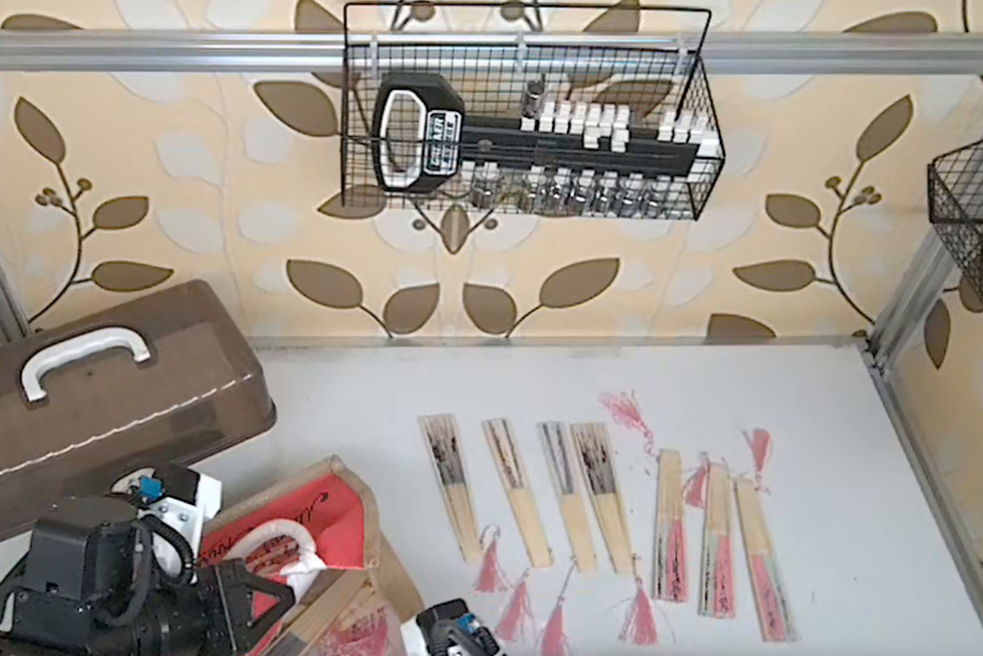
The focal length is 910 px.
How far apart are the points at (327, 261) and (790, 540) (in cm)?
64.6
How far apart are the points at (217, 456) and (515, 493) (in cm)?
35.3
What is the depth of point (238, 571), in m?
0.639
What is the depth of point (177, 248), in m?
1.143
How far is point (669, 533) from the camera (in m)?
1.024
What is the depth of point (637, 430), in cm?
112.6
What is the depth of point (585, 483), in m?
1.072
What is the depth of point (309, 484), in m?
0.907
